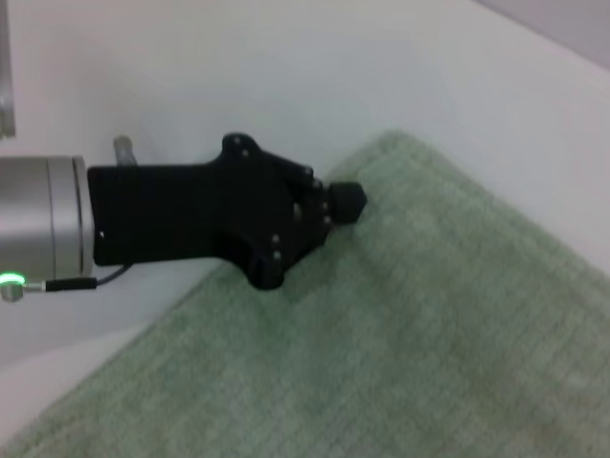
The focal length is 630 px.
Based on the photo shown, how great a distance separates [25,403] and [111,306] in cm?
6.5

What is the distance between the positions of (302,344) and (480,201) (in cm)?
12.6

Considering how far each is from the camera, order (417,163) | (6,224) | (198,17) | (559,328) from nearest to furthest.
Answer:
1. (6,224)
2. (559,328)
3. (417,163)
4. (198,17)

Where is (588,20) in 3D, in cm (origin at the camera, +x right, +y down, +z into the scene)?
(17.3, -12.7, 38.6)

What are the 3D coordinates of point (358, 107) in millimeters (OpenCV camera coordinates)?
(35, -79, 409)

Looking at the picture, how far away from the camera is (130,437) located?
0.31 metres

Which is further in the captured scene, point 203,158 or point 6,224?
point 203,158

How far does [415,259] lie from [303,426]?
3.94 inches

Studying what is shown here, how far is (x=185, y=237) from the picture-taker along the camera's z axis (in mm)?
282

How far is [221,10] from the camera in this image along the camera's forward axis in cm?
48.3

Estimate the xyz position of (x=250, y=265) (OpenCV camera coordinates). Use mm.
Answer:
(-25, 17, 287)

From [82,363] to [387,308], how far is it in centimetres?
16.6

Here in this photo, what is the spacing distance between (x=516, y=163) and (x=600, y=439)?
16.0cm

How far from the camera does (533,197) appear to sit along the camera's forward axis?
1.152ft

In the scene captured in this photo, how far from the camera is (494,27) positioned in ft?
1.40

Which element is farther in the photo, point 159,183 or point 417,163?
point 417,163

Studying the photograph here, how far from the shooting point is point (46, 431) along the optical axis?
314mm

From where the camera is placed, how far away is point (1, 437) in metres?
0.33

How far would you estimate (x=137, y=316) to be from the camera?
0.35 meters

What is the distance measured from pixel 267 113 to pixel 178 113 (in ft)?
0.20

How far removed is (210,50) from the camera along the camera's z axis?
0.46 meters

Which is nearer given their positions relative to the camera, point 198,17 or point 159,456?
point 159,456

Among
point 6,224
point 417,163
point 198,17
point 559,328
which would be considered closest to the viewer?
point 6,224
